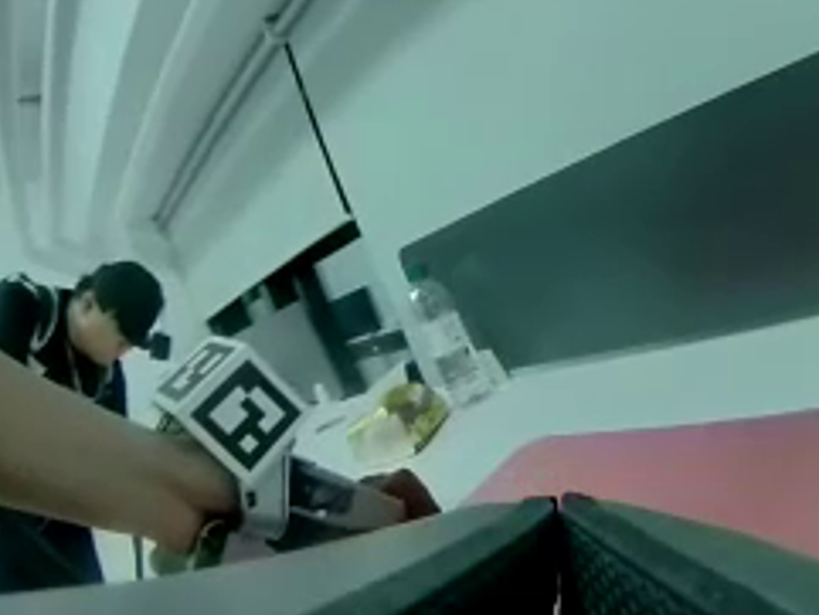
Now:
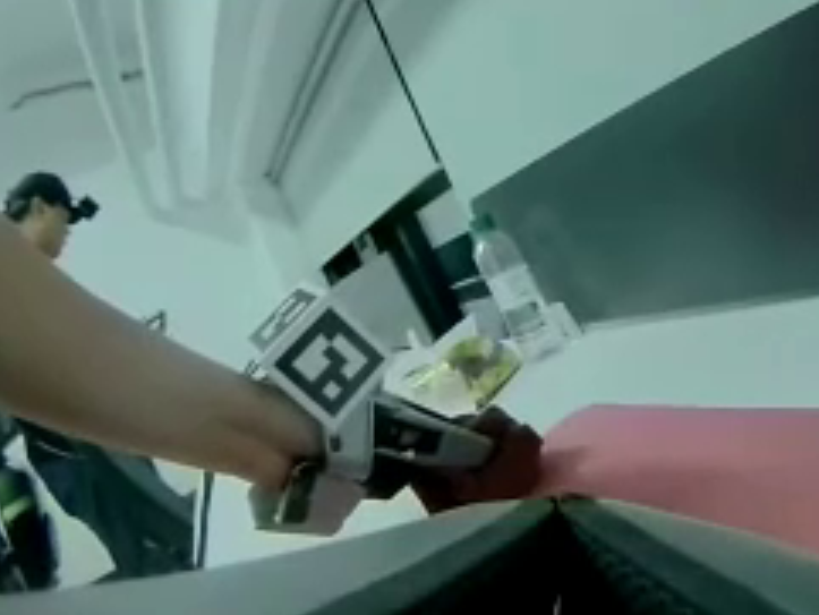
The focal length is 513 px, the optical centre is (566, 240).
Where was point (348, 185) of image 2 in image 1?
[243, 234]
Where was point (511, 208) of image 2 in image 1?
[444, 259]
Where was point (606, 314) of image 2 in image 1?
[531, 360]
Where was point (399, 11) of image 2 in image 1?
[320, 60]
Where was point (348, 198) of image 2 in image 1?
[243, 248]
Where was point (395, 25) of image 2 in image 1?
[314, 73]
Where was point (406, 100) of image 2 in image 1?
[318, 149]
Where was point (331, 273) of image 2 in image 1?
[218, 327]
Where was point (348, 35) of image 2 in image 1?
[261, 79]
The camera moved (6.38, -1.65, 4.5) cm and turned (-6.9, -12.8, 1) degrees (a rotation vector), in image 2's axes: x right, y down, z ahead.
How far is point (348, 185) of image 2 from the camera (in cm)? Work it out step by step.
In image 1: (243, 234)
Lens distortion: too large to triangulate
Estimated depth ≈ 193.5 cm
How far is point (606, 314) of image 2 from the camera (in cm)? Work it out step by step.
In image 1: (531, 360)
Lens distortion: small
Corrected for the turn = (531, 360) rotated by (6.9, 12.8, -1) degrees = (648, 297)
Parallax in x = 648 − 606 = 42 px
Pixels from centre = 648 − 566 = 82 px
Depth = (focal length × move right − pixels from centre × move ahead) / parallax = (513 × 6.38 − 82 × 4.5) / 42 = (3272.94 − 369) / 42 = 2903.94 / 42 = 69.1 cm
